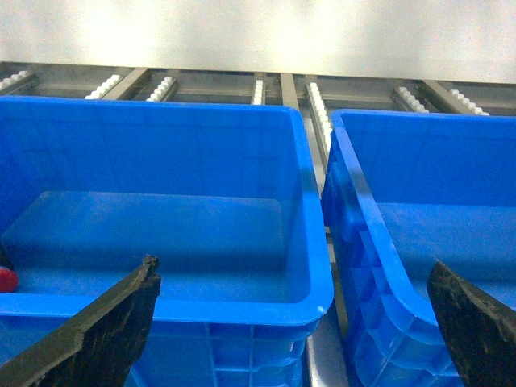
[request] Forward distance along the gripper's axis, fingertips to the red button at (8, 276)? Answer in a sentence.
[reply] The forward distance from the fingertips along the gripper's pointing direction to the red button at (8, 276) is 20.4 cm.
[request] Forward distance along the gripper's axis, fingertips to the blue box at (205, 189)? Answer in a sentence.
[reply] The forward distance from the fingertips along the gripper's pointing direction to the blue box at (205, 189) is 38.4 cm.
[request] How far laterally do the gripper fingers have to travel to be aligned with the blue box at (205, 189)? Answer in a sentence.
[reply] Measured sideways from the fingers, the position of the blue box at (205, 189) is 11.1 cm left.
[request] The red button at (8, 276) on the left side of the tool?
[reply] yes
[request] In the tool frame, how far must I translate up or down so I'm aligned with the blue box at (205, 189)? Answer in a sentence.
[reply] The up/down move of the end effector in its own frame that lines it up with the blue box at (205, 189) is 17.5 cm down.
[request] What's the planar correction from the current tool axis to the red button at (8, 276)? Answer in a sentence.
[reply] Aligning the claw with the red button at (8, 276) in the gripper's own frame takes 31.7 cm left and 19.8 cm down.
